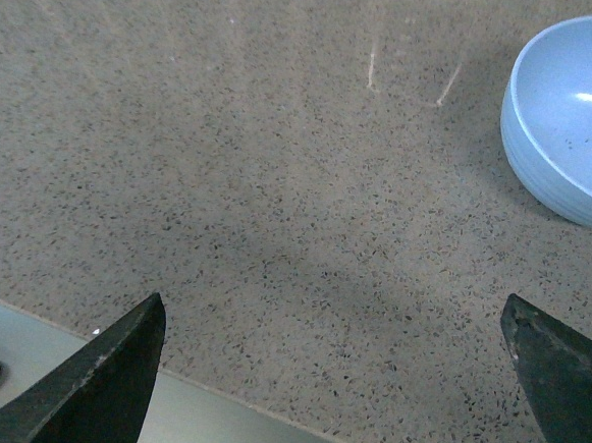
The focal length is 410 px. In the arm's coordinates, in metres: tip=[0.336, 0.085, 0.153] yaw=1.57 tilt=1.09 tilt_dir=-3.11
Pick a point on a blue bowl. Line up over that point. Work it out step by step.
Blue bowl: at (558, 112)
Spot straight below the gripper: (313, 394)
Gap right in the image: about 0.166 m
Gap up in the image: about 0.174 m
Image right, in the arm's axes = (cos(yaw), sin(yaw)) = (cos(1.57), sin(1.57)) = (0.001, 1.000)
Image up, in the arm's axes = (-sin(yaw), cos(yaw)) = (-1.000, 0.001)
Move = gap right * image right + gap up * image up = 0.166 * (0.001, 1.000) + 0.174 * (-1.000, 0.001) = (-0.174, 0.166) m
Goal = tip + move = (0.336, 0.085) + (-0.174, 0.166) = (0.162, 0.251) m
Length of the move = sqrt((-0.174)^2 + 0.166^2) = 0.240 m
Lined up before the move (within 0.02 m)? 0.240 >= 0.02, so no
